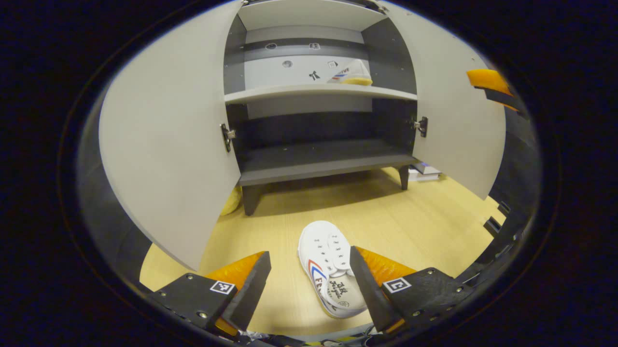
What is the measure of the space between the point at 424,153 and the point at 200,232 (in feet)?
1.67

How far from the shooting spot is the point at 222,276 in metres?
0.08

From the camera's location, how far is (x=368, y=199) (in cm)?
39.5

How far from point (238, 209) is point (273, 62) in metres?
0.62

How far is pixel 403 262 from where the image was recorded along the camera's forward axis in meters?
0.20

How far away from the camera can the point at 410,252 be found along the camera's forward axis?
0.709 ft

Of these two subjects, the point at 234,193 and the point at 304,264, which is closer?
the point at 304,264

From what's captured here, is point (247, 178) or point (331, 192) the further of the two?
point (331, 192)

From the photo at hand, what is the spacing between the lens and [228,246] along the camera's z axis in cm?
25.9

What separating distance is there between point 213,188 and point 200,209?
5.0 centimetres

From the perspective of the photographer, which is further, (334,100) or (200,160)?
(334,100)

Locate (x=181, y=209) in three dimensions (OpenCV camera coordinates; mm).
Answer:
(-146, 46, 126)

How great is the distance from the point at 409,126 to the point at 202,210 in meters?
0.54

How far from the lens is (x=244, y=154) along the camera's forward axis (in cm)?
46.7

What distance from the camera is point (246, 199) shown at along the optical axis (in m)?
0.34

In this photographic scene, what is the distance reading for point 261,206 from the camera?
15.19 inches

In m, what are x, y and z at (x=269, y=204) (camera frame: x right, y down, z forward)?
(-0.106, 0.089, 0.397)

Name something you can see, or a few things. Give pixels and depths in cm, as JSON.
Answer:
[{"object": "wooden floor", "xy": [425, 217], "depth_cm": 29.9}, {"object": "cabinet", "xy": [318, 159], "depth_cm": 38.0}, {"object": "white shoe", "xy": [331, 270], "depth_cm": 18.5}]
